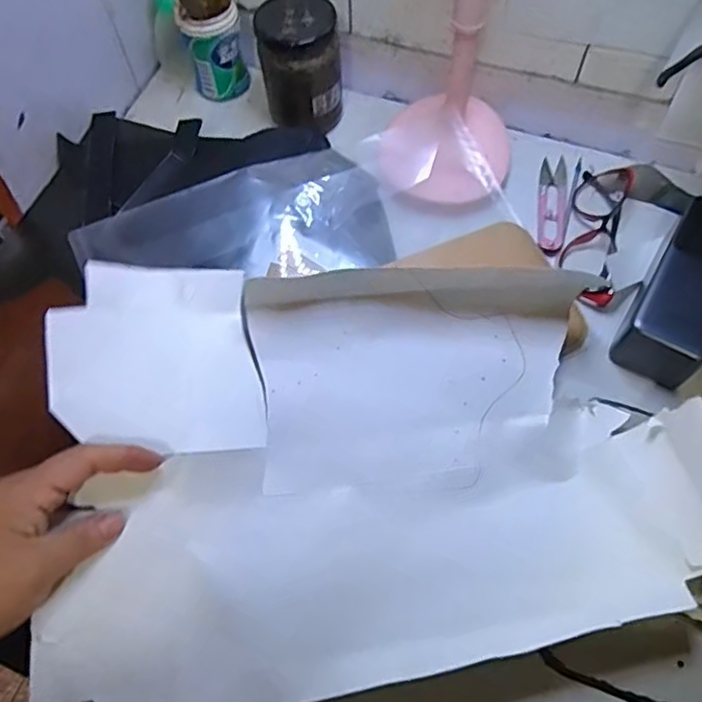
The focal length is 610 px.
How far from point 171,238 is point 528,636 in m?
0.345

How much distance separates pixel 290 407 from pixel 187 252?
0.455 ft

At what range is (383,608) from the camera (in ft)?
1.154

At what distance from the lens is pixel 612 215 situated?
1.629 ft

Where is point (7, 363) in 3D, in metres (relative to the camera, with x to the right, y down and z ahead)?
(-0.245, 0.009, 0.437)

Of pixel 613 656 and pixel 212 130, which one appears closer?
pixel 613 656

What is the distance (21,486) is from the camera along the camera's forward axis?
0.993ft

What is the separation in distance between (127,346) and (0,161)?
0.215m

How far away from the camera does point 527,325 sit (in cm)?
43.2

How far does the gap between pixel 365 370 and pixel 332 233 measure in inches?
4.59

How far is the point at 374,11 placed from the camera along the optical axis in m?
0.530

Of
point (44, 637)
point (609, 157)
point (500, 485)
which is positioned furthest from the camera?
point (609, 157)

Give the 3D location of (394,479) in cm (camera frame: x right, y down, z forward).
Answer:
(2.8, 8.2, 39.2)

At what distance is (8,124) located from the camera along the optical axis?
467mm

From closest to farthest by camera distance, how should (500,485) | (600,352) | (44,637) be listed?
(44,637), (500,485), (600,352)

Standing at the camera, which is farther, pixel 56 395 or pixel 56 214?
pixel 56 214

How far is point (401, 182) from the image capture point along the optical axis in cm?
49.0

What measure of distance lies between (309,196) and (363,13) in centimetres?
19.3

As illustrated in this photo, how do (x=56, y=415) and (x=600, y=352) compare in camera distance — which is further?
(x=600, y=352)

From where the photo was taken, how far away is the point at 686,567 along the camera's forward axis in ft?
1.170

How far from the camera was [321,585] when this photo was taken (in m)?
0.354

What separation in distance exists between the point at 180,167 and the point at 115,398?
0.224 metres

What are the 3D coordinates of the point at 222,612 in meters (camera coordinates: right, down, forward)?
(-0.071, 0.145, 0.339)
